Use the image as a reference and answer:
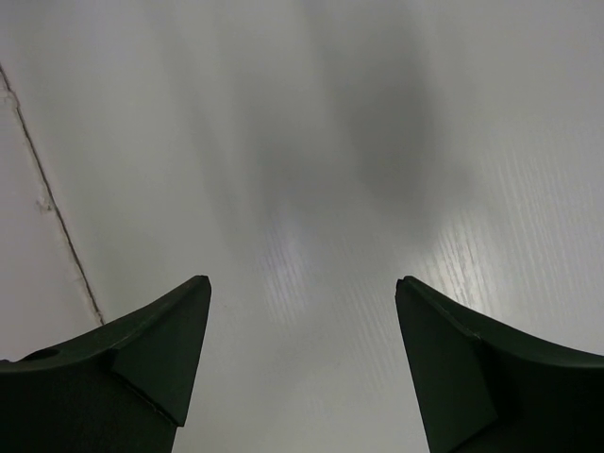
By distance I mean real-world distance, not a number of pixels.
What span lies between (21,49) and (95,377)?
349mm

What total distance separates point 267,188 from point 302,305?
89 mm

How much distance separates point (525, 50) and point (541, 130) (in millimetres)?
47

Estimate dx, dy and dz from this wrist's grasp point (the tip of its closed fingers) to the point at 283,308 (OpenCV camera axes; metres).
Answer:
(-0.016, 0.036, 0.130)

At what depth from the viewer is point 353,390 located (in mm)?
277

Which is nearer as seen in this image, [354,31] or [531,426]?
[531,426]

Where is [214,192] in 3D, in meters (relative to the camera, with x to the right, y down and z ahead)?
(-0.070, -0.029, 0.276)

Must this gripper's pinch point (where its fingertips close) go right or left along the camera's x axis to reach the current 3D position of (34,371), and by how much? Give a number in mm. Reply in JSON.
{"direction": "left", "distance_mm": 41}

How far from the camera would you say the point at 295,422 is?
295mm

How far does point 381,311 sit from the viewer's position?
0.855 ft

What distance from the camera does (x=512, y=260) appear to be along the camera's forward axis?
23.3cm

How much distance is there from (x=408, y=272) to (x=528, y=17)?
165 mm

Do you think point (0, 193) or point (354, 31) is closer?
point (354, 31)

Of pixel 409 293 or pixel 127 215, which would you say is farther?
pixel 127 215

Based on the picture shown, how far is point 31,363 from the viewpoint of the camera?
6.7 centimetres

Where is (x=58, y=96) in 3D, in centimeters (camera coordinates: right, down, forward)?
(-20.2, -10.9, 29.7)

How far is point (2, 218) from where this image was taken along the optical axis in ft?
1.078

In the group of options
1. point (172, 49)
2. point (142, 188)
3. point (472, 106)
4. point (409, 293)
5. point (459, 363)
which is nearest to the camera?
point (459, 363)

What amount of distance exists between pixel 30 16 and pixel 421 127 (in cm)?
31.5

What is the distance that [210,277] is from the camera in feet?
0.953

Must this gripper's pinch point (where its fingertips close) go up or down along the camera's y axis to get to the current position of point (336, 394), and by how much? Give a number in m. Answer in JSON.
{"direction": "down", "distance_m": 0.102}

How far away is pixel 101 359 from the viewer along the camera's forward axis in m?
0.073

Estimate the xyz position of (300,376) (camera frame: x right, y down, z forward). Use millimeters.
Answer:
(-6, 112, 286)

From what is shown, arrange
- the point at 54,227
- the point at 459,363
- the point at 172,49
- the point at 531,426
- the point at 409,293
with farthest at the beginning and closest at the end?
1. the point at 54,227
2. the point at 172,49
3. the point at 409,293
4. the point at 459,363
5. the point at 531,426

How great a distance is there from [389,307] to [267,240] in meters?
0.099

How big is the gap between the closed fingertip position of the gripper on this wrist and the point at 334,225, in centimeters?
11.4

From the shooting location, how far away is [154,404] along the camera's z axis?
9.4 centimetres
